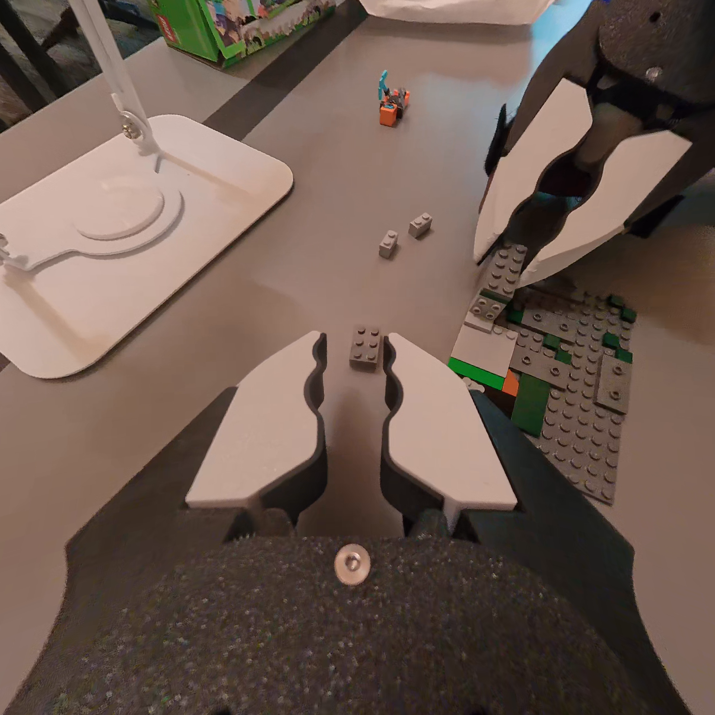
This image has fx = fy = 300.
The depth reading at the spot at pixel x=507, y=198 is 17 cm.
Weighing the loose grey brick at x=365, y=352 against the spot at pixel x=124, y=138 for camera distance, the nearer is the loose grey brick at x=365, y=352.
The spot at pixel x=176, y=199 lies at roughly 22 cm from the camera.
